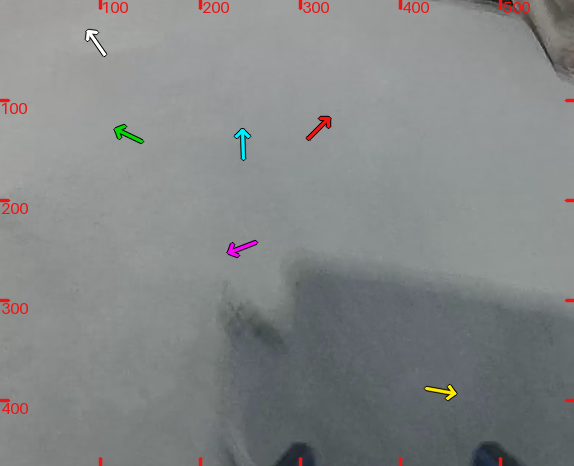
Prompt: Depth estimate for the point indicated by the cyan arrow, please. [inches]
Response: 18.3 inches

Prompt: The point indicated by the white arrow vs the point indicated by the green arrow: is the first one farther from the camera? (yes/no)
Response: Yes

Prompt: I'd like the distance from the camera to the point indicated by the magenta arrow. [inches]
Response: 12.4 inches

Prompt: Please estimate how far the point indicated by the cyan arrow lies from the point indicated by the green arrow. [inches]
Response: 4.4 inches

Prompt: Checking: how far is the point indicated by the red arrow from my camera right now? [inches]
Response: 19.8 inches

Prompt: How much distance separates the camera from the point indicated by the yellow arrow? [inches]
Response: 7.3 inches

